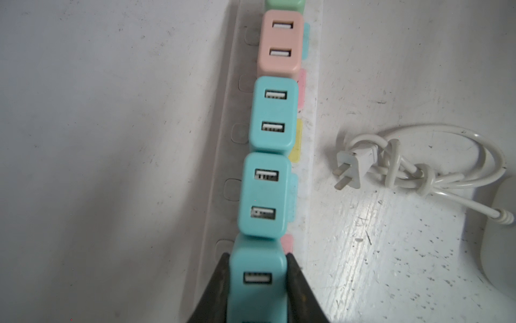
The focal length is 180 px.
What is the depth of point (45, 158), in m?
0.178
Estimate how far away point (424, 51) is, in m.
0.187
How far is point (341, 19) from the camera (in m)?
0.196
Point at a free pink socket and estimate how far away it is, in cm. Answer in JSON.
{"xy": [280, 52], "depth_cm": 11.7}
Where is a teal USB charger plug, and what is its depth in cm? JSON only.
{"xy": [276, 91], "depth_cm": 10.8}
